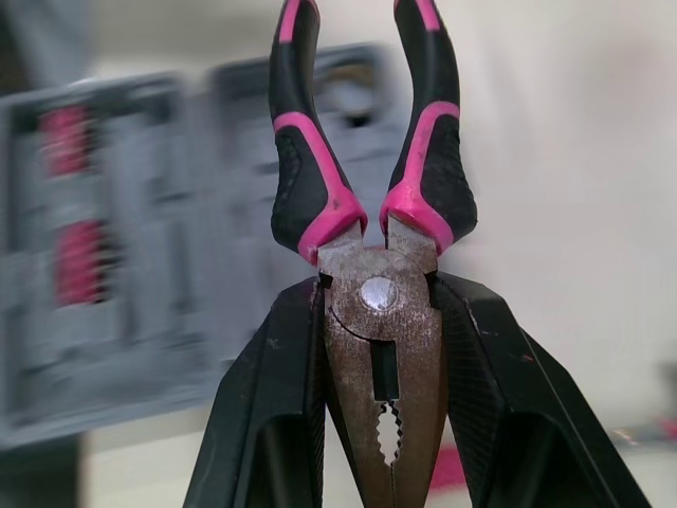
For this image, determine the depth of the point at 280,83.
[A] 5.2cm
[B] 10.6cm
B
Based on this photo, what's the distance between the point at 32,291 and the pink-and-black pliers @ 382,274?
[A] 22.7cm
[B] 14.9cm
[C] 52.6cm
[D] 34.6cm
A
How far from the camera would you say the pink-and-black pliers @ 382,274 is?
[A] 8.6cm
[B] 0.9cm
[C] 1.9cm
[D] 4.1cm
A
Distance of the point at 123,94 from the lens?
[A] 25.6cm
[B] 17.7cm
A
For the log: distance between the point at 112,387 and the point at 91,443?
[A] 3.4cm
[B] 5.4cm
A
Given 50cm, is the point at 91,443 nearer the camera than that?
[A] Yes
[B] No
A
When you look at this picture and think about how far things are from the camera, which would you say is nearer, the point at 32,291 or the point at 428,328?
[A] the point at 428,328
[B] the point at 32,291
A
